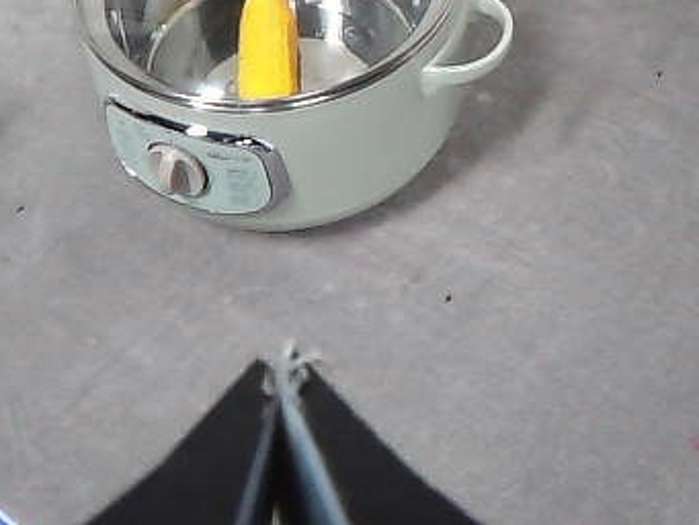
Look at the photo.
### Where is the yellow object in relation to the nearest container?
The yellow object is inside the pot.

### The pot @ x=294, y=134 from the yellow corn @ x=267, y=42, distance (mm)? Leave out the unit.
116

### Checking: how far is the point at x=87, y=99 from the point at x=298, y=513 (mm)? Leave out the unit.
615

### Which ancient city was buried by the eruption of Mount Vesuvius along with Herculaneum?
Pompeii

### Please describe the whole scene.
A pale green electric pot with a dial on its front sits on a grey surface, with a yellow object that looks like corn inside it. The dark jaws of a gripper reach in from the bottom of the picture. The surface between them is mostly bare, with a few small dark specks.

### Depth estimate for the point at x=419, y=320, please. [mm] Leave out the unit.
569

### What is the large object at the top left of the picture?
A pale green electric pot

